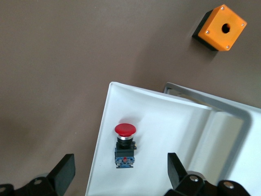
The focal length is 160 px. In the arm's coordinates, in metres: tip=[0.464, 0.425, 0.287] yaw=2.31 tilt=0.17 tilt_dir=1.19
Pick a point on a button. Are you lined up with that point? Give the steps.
Button: pixel (124, 145)
Going straight down, the gripper lands at: (119, 113)
Offset right in the image ~ 0.007 m
Offset up in the image ~ -0.053 m
Image right, in the arm's axes = (cos(yaw), sin(yaw)) = (cos(2.31), sin(2.31)) = (-0.674, 0.739)
Image up, in the arm's axes = (-sin(yaw), cos(yaw)) = (-0.739, -0.674)
Move = offset right * image right + offset up * image up = 0.007 * (-0.674, 0.739) + (-0.053) * (-0.739, -0.674) = (0.034, 0.041) m
Goal = tip + move = (0.464, 0.425) + (0.034, 0.041) = (0.498, 0.466) m
Distance to move = sqrt(0.034**2 + 0.041**2) = 0.053 m
Lined up (within 0.02 m)? 0.053 >= 0.02, so no
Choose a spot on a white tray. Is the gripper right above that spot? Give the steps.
White tray: pixel (163, 122)
Going straight down, the gripper lands at: (119, 113)
Offset right in the image ~ 0.083 m
Offset up in the image ~ -0.024 m
Image right, in the arm's axes = (cos(yaw), sin(yaw)) = (cos(2.31), sin(2.31)) = (-0.674, 0.739)
Image up, in the arm's axes = (-sin(yaw), cos(yaw)) = (-0.739, -0.674)
Move = offset right * image right + offset up * image up = 0.083 * (-0.674, 0.739) + (-0.024) * (-0.739, -0.674) = (-0.038, 0.078) m
Goal = tip + move = (0.464, 0.425) + (-0.038, 0.078) = (0.426, 0.503) m
Distance to move = sqrt((-0.038)**2 + 0.078**2) = 0.087 m
Lined up (within 0.02 m)? 0.087 >= 0.02, so no
